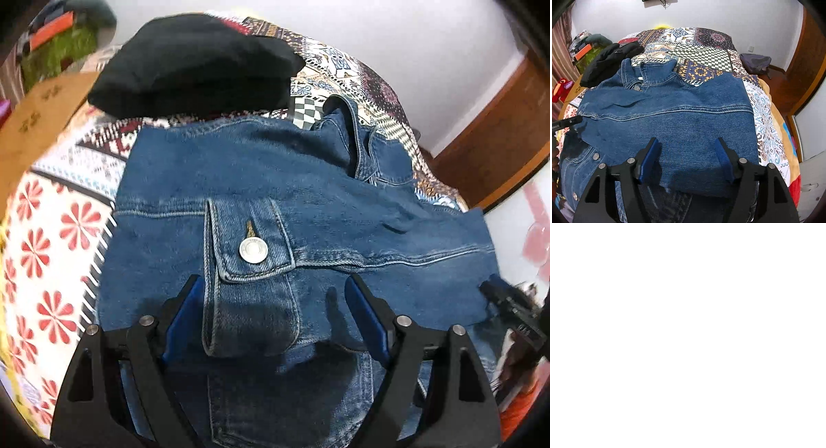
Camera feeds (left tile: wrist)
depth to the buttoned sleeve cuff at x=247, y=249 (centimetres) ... 12
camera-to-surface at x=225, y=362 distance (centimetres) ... 10
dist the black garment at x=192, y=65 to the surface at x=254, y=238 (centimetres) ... 17
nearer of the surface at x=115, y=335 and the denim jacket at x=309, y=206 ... surface at x=115, y=335
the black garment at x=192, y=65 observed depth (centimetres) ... 15
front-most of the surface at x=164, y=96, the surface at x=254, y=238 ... surface at x=254, y=238
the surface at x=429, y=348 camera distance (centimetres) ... 5
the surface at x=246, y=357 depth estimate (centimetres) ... 10
